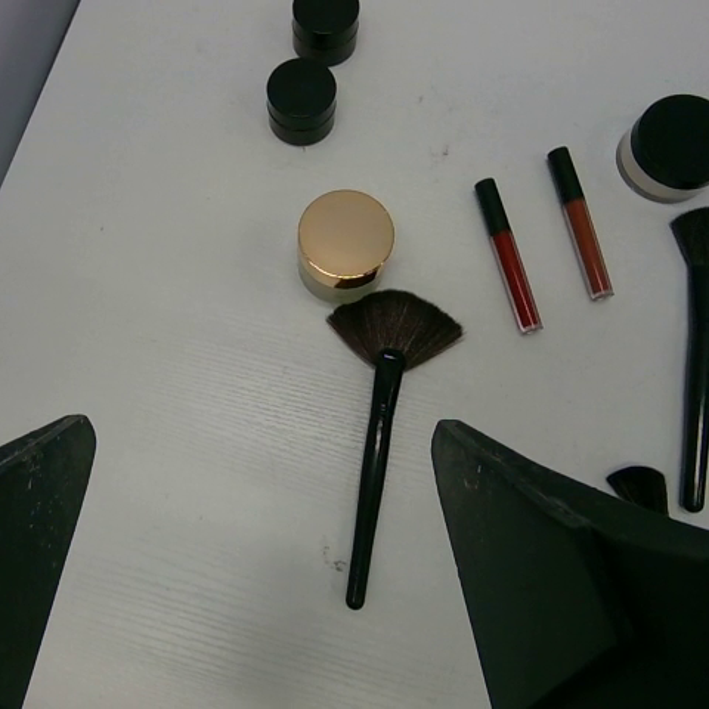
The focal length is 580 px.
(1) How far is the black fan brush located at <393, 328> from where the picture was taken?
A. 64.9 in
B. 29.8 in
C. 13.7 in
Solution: C
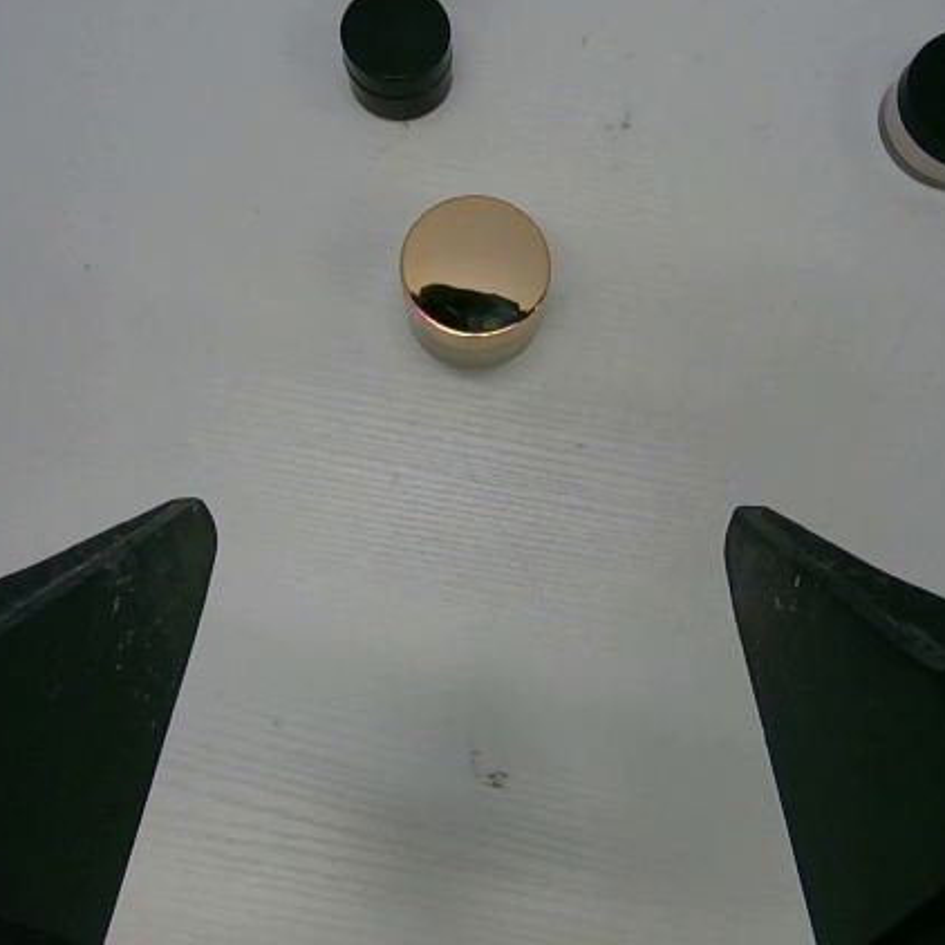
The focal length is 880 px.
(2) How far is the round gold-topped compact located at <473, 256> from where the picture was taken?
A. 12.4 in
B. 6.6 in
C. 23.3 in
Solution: A
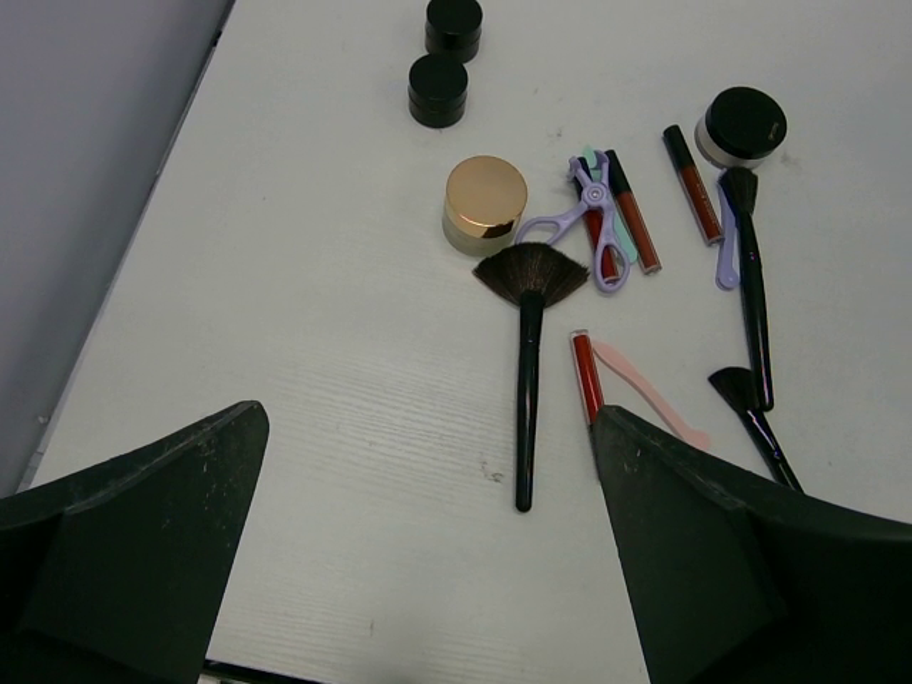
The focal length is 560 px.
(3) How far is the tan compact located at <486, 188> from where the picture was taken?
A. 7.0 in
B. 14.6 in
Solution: B
